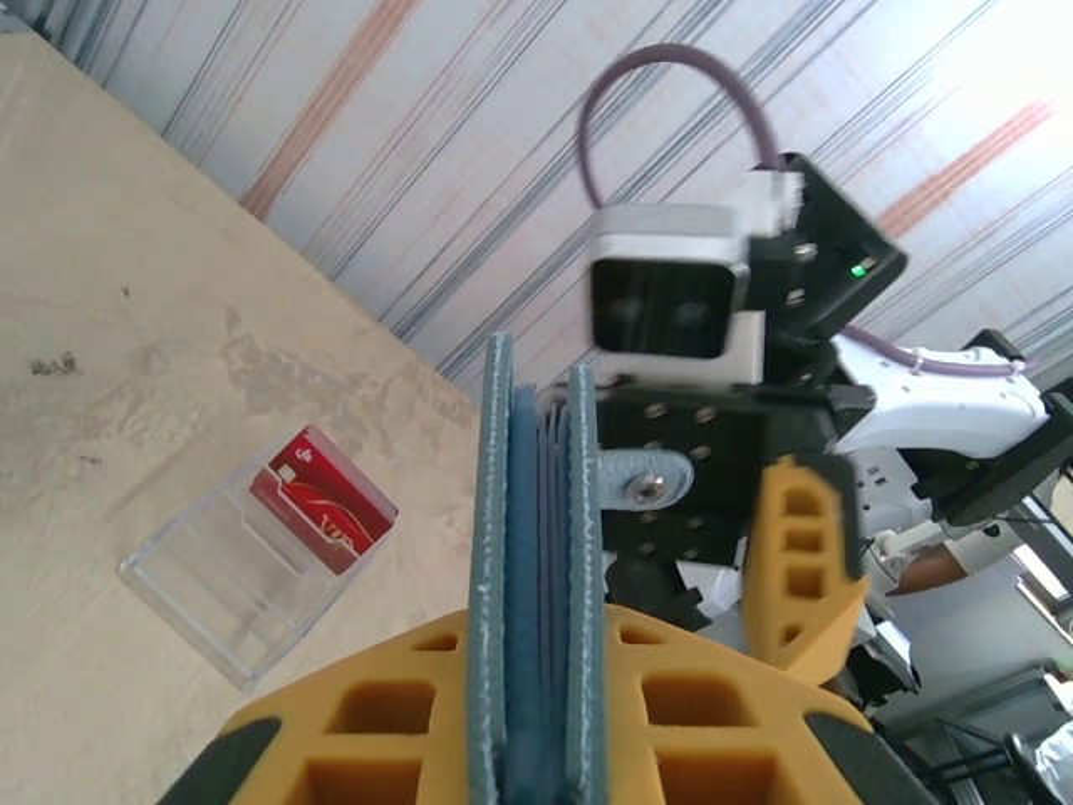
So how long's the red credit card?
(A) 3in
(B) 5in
A

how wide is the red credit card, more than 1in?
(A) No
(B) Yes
B

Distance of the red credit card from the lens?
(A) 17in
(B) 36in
A

